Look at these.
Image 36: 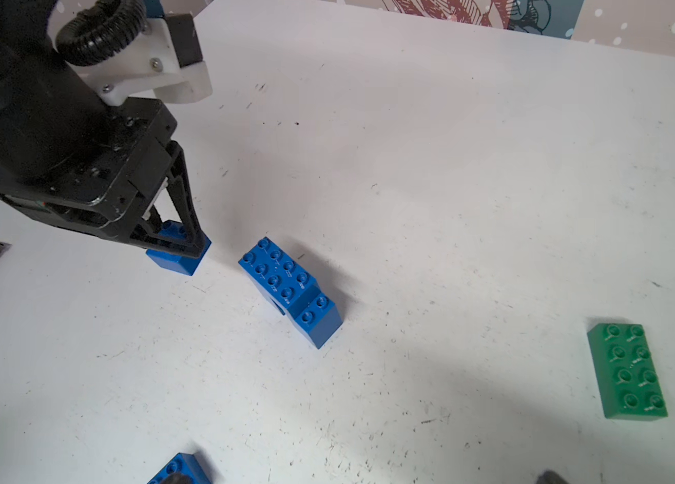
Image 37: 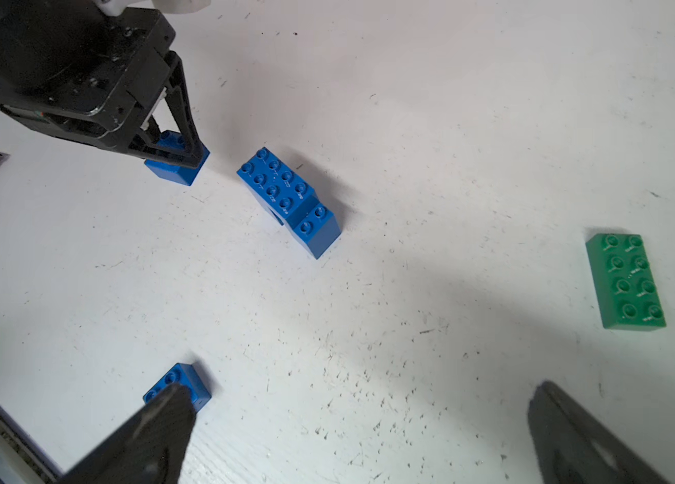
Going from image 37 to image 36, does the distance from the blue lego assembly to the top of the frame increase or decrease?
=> increase
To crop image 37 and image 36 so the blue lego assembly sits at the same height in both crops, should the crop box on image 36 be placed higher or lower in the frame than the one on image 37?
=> lower
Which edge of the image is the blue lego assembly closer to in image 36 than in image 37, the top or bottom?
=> bottom
